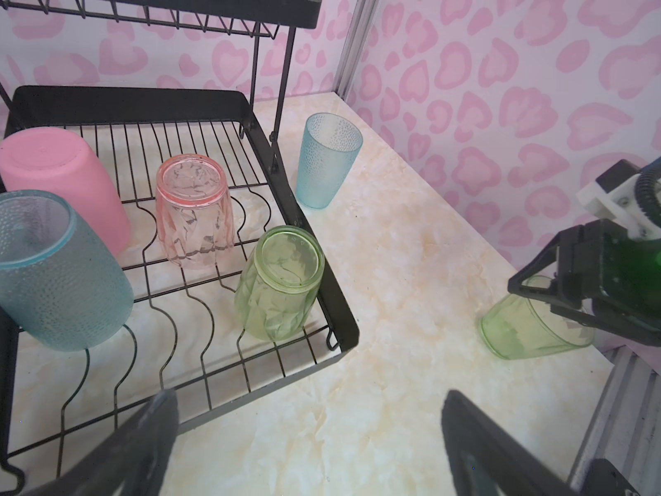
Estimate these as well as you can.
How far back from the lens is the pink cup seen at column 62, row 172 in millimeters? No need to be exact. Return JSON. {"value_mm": 198}
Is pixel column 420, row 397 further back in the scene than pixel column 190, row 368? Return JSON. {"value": true}
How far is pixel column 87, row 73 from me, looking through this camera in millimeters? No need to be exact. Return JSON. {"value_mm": 381}
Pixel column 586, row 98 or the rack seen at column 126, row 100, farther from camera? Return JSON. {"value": "pixel column 586, row 98"}
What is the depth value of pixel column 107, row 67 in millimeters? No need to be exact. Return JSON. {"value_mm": 392}
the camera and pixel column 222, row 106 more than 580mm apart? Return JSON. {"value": false}
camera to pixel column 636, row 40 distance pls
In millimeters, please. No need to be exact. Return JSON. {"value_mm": 385}
